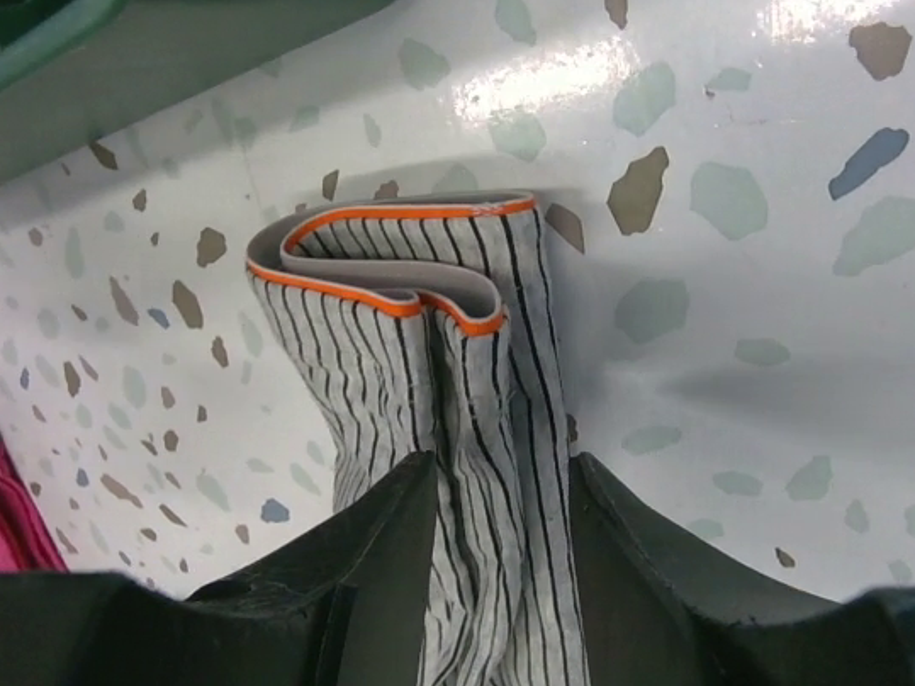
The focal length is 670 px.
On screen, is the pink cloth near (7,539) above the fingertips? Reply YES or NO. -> NO.
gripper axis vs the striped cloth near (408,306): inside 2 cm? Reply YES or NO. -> NO
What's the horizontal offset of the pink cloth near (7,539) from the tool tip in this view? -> 29.3 cm left to line up with the pink cloth near (7,539).
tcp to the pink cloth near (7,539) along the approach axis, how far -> Still 9.6 cm.
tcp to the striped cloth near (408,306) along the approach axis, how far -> Close to 2.2 cm.
